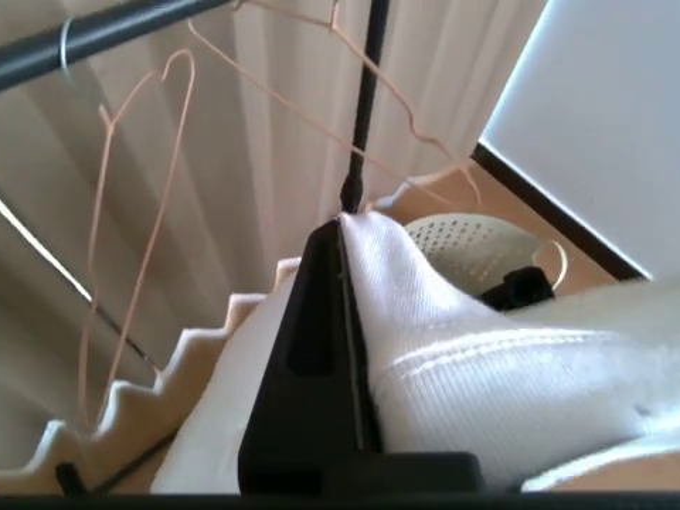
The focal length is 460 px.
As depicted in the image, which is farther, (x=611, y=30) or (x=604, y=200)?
(x=604, y=200)

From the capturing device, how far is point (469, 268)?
1532 mm

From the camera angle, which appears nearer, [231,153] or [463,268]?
[231,153]

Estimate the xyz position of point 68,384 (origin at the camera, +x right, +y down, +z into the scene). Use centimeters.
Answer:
(-67.7, 32.3, 112.0)

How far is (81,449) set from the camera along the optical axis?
125.5 centimetres

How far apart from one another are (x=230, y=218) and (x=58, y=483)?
86.6 cm

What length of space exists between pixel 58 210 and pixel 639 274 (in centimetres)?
169.2

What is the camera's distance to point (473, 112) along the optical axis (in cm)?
160.1

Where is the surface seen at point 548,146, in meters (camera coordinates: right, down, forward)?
(0.710, -0.372, 1.610)

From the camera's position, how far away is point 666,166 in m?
1.337

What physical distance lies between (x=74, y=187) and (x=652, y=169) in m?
1.485

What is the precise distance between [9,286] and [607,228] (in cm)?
169.6

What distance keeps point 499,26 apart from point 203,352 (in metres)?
1.271

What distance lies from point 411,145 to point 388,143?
0.466ft

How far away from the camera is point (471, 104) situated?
1.537 metres

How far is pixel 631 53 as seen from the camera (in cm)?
125.5

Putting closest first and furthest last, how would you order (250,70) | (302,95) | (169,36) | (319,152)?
(169,36), (250,70), (302,95), (319,152)

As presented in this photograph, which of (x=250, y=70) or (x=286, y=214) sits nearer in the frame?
(x=250, y=70)

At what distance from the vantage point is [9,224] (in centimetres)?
67.2

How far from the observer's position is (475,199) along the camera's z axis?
1810mm

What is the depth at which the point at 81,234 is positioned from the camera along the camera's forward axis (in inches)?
31.23

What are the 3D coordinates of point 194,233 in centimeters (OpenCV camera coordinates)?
(-33.0, -5.1, 103.5)

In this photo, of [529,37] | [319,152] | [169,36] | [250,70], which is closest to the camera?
[169,36]
